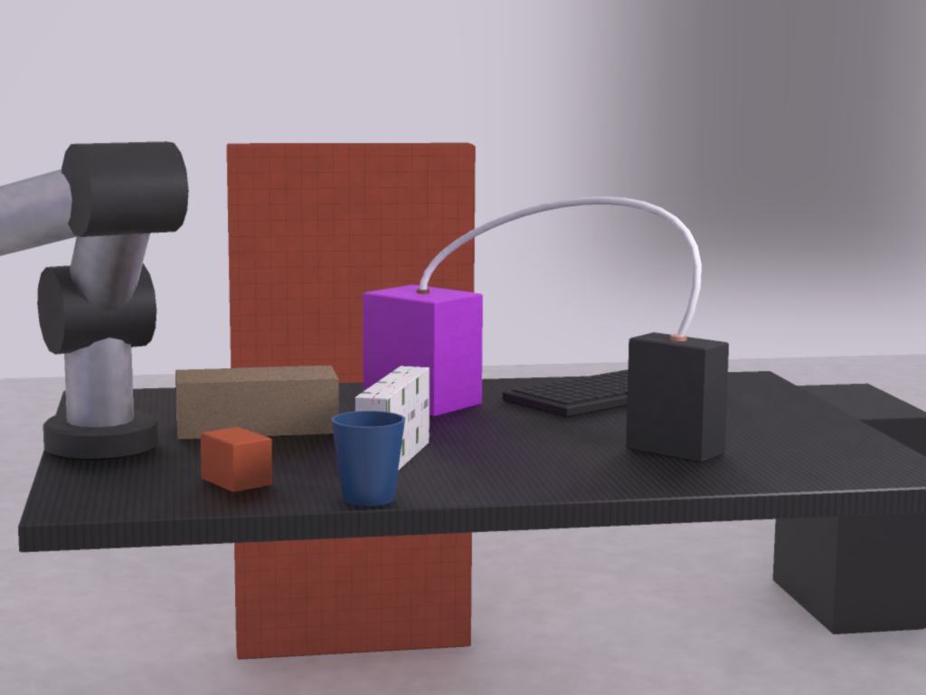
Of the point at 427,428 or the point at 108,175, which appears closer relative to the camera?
the point at 108,175

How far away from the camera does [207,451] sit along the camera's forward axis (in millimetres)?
1804

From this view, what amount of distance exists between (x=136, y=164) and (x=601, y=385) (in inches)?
31.11

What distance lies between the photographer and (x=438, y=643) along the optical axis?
11.453 feet

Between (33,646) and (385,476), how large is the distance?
2.029 m

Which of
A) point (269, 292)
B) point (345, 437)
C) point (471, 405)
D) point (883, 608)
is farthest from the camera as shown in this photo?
point (883, 608)

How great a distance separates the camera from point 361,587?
3.438 m

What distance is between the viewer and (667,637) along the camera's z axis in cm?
357.1

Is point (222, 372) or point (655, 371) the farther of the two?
point (222, 372)

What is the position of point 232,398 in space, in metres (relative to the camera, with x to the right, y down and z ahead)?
(-0.288, 0.064, 2.008)

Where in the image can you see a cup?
(368, 455)

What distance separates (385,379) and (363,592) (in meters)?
1.613

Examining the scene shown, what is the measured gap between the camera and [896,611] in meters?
3.610

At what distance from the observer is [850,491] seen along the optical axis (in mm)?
1798

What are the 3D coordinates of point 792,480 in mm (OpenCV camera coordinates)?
(377, 152, 1836)

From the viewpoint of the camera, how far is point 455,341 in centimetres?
215.3

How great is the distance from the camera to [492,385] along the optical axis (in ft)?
7.673

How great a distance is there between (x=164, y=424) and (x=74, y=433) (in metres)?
0.201
